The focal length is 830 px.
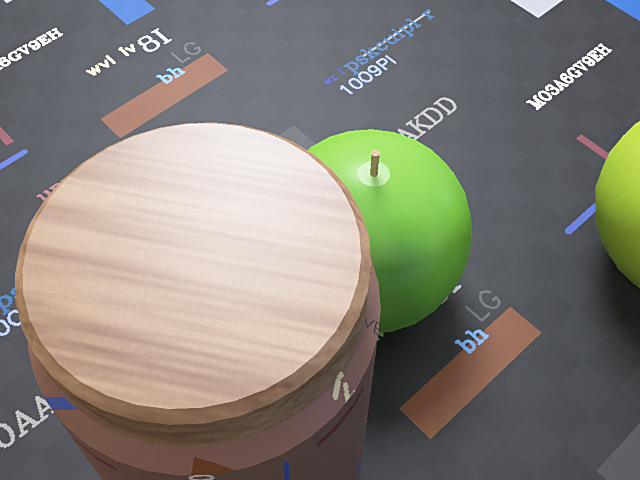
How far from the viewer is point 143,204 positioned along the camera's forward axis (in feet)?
0.530

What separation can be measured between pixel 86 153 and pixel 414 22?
164mm

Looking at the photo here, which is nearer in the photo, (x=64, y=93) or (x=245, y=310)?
(x=245, y=310)

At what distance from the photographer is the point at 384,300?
26.1cm

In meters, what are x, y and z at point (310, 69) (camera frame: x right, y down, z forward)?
(-0.004, -0.077, 0.376)

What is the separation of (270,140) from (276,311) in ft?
0.131

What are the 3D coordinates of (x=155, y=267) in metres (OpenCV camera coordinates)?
(-0.030, 0.005, 0.154)

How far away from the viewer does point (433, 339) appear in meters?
0.301

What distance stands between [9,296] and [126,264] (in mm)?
177

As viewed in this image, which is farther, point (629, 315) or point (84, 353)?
point (629, 315)

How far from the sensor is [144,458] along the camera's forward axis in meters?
0.152

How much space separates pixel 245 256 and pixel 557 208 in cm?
21.0

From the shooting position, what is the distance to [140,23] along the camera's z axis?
39.2 centimetres

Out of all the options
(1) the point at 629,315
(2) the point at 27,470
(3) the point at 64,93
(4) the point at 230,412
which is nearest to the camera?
(4) the point at 230,412

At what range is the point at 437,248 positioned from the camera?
25.9 centimetres

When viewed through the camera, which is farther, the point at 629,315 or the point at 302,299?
the point at 629,315

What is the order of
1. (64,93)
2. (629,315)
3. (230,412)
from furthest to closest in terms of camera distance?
1. (64,93)
2. (629,315)
3. (230,412)

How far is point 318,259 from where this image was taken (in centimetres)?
15.5

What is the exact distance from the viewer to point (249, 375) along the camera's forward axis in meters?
0.142

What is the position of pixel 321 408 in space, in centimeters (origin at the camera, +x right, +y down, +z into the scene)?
(0.0, 3.2, 15.7)

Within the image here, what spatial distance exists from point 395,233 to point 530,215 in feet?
0.324

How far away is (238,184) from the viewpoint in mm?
164

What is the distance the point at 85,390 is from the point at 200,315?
2.3 cm
